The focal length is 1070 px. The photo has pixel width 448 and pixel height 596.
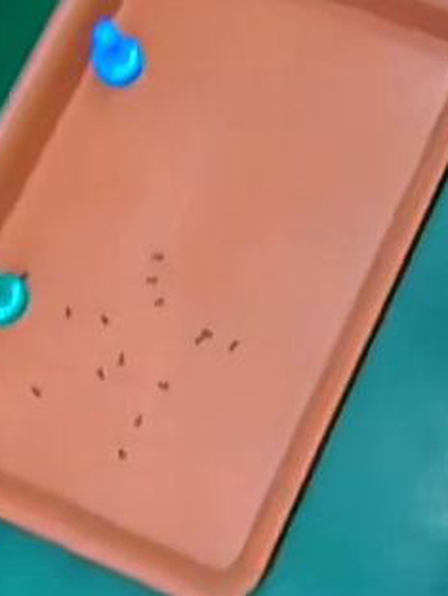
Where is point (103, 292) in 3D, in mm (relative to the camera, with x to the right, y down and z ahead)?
(-45, -2, 406)

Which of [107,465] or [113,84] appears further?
[113,84]

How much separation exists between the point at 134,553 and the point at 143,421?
5.1cm

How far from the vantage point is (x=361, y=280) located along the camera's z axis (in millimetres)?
394

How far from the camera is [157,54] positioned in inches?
17.30

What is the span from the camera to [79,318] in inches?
15.92

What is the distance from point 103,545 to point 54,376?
7.1cm

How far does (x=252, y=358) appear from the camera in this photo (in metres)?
0.388

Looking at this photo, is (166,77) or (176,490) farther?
(166,77)

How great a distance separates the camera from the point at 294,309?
1.296ft

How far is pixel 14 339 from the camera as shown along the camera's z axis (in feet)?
1.322

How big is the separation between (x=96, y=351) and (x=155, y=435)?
0.129ft

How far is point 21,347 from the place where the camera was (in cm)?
40.2

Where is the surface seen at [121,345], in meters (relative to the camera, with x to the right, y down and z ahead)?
(-0.038, 0.018, 0.398)

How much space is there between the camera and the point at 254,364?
0.387m

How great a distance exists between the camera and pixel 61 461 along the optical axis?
15.23 inches

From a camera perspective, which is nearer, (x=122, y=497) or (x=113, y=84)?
(x=122, y=497)

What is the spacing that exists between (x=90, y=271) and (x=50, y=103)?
2.64 inches

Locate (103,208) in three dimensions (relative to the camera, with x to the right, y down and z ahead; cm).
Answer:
(-4.5, -3.3, 41.6)

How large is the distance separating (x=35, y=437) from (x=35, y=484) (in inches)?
0.71

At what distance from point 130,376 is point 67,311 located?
35mm
